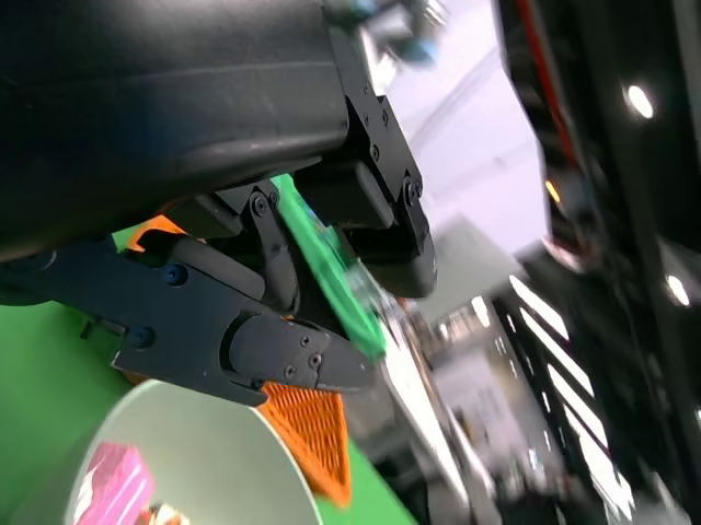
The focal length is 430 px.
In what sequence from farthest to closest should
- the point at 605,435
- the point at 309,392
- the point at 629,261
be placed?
the point at 605,435 > the point at 629,261 > the point at 309,392

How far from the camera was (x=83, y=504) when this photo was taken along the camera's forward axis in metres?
0.198

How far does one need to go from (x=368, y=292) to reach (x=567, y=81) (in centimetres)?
354.2

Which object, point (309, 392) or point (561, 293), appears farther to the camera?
point (561, 293)

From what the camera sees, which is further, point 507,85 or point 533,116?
point 533,116

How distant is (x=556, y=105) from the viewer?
3715 millimetres

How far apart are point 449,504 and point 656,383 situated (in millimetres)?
4002

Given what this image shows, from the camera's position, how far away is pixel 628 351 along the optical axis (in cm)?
473.4

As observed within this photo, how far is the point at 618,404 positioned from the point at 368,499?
5.781 metres

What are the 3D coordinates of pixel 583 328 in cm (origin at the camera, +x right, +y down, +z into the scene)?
(280.5, 80.8, 531.6)

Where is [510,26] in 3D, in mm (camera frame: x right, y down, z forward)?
(1470, -2278, 4086)

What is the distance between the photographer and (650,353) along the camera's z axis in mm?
4418

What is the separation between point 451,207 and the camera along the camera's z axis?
2.135 metres

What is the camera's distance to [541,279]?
5603 mm

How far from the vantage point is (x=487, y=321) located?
5212 mm

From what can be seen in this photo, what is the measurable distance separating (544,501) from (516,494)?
0.132 m

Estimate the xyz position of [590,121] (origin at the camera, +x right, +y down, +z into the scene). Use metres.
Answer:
(2.049, -1.248, 3.744)

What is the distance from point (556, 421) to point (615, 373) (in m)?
0.927

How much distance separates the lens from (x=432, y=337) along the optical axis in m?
5.231

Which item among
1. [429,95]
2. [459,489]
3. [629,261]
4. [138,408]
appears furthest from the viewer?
[629,261]

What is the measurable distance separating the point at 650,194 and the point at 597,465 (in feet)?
11.620

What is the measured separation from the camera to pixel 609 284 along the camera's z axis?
4496 mm

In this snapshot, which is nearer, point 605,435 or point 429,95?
point 429,95
